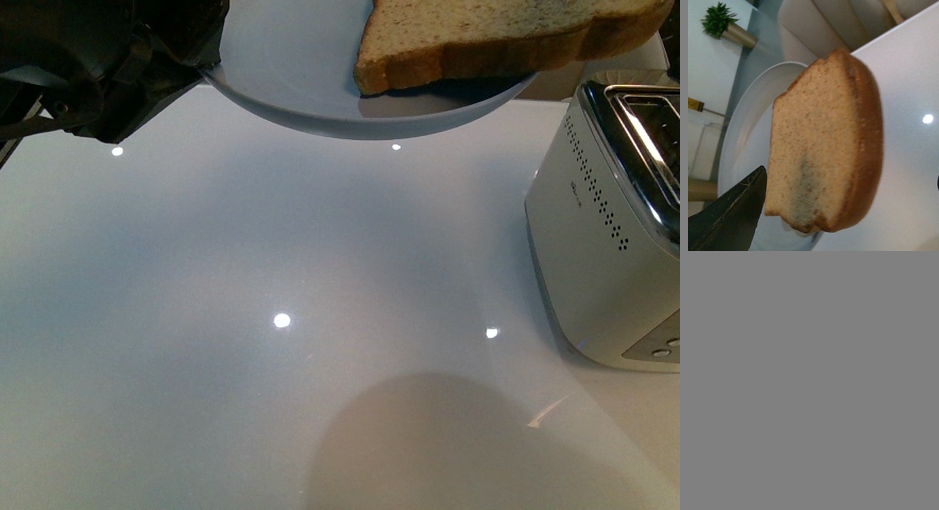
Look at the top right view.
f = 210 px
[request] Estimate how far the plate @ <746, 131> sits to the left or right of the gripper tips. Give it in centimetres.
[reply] 12.9 centimetres to the left
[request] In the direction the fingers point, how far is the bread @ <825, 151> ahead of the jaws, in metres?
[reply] 0.024 metres
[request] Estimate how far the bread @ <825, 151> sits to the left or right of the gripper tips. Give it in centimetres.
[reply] 1.4 centimetres to the left
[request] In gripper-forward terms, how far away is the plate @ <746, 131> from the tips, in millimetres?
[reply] 168 millimetres
